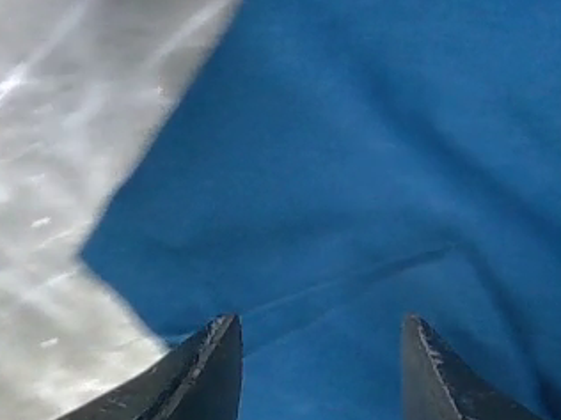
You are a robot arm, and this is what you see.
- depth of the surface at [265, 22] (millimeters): 211
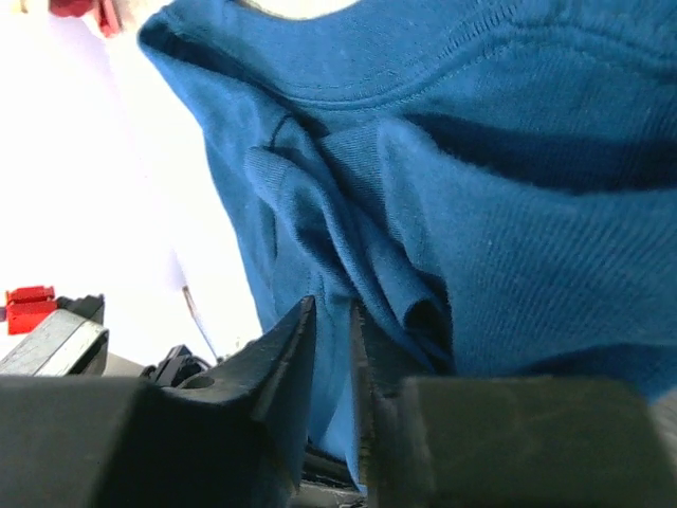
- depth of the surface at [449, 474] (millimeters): 29
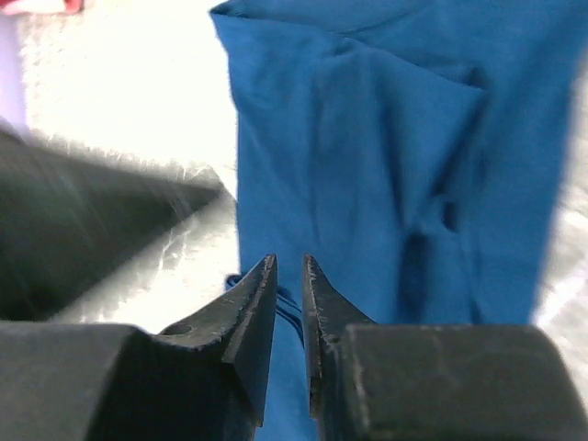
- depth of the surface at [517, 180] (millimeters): 175
